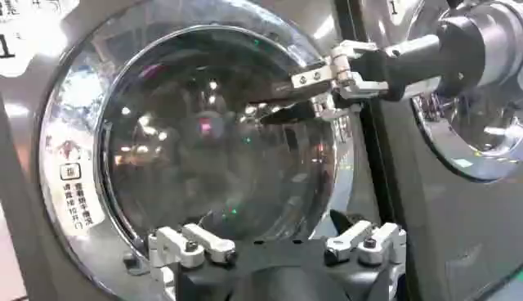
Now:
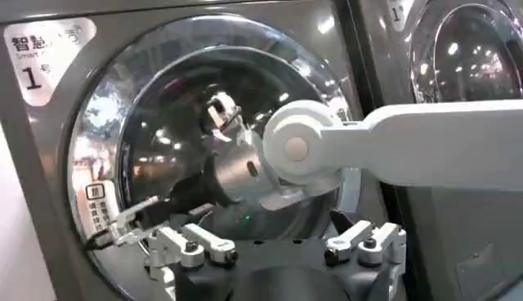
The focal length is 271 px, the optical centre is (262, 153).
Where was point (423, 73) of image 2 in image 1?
hidden
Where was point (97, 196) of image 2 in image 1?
[72, 177]
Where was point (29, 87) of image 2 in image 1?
[1, 55]
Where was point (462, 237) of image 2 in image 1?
[452, 237]
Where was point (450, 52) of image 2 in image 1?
hidden
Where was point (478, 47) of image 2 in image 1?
hidden
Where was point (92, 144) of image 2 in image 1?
[70, 121]
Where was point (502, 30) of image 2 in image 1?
hidden
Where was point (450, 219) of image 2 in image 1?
[441, 218]
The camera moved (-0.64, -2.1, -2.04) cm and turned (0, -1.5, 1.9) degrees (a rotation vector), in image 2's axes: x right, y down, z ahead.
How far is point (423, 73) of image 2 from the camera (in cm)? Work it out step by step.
Match in image 1: hidden, so can't triangulate
Estimated depth ≈ 77.8 cm
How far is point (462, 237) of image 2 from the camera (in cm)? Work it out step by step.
Match in image 1: (452, 237)
Lens distortion: small
Without the rotation = (452, 237) rotated by (0, 1.5, -1.9) degrees = (466, 232)
Parallax in y = 232 - 237 = -5 px, too small to triangulate
Estimated depth ≈ 75.4 cm
